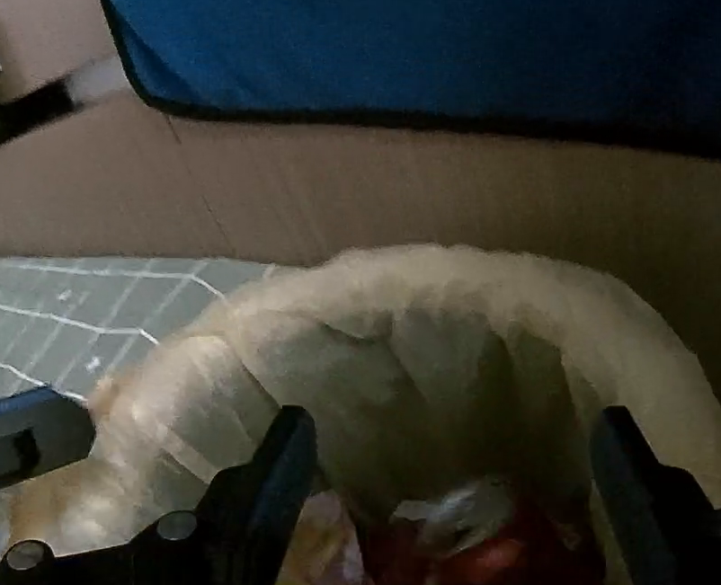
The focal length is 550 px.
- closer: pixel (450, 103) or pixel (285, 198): pixel (450, 103)
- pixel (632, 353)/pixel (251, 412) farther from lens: pixel (251, 412)
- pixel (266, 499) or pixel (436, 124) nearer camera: pixel (266, 499)
